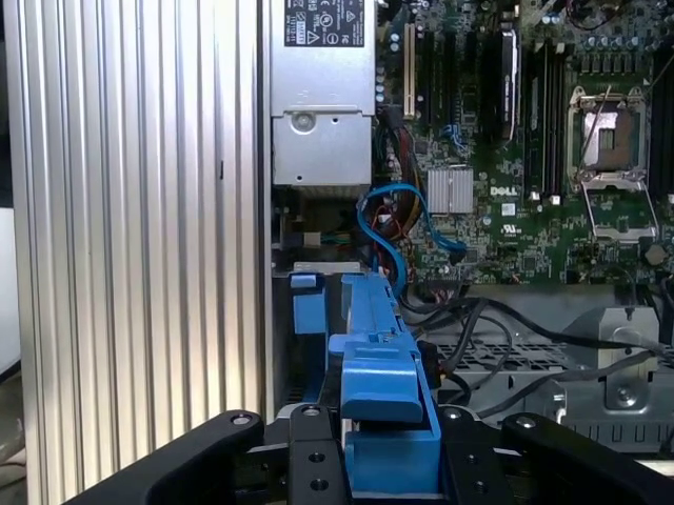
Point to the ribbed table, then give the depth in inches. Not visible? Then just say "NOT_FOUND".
x=137, y=209, 17 in

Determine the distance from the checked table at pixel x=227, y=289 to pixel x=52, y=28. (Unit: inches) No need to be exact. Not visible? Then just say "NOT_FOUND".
NOT_FOUND

